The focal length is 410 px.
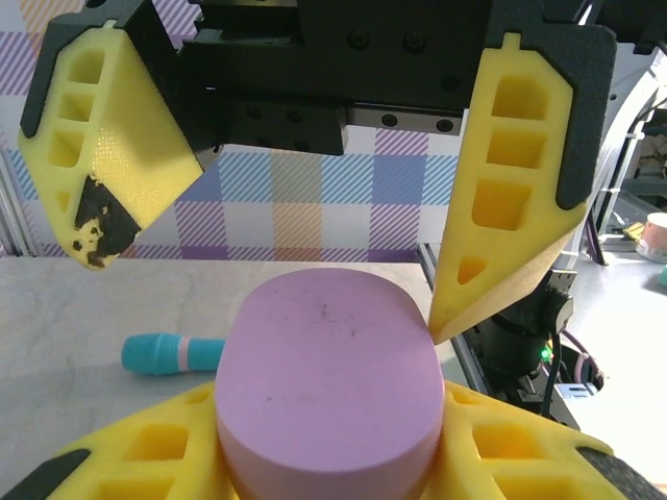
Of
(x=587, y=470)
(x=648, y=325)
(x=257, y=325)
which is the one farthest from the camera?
(x=648, y=325)

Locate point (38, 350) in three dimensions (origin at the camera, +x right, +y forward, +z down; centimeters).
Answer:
(-34.8, 48.6, 11.9)

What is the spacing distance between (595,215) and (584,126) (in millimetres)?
730

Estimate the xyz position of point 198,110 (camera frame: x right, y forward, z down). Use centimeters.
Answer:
(-4.8, 15.0, -5.2)

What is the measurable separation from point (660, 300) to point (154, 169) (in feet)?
2.385

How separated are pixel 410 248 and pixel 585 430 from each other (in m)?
0.419

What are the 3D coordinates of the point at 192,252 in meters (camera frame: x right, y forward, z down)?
(-0.256, 0.773, 0.002)

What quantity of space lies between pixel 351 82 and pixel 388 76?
0.012 meters

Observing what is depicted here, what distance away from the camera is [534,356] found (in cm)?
43.3

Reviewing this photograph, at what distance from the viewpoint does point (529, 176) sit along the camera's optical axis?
8.1 cm

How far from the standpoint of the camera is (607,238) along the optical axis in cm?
77.0

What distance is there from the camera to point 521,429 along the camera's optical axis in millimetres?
66

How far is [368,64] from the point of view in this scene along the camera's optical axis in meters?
0.126

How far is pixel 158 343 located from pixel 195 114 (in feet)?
1.149

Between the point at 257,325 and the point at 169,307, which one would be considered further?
the point at 169,307

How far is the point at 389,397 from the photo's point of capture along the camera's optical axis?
0.065 m

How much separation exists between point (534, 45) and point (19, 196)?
864 millimetres

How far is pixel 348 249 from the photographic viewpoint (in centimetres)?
76.4

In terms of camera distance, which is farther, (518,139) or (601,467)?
(518,139)

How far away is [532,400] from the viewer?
1.388ft

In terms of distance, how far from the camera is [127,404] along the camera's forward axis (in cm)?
41.6

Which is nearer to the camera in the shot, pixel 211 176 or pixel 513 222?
pixel 513 222

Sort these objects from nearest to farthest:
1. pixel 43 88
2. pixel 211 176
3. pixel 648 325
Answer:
pixel 43 88 < pixel 648 325 < pixel 211 176
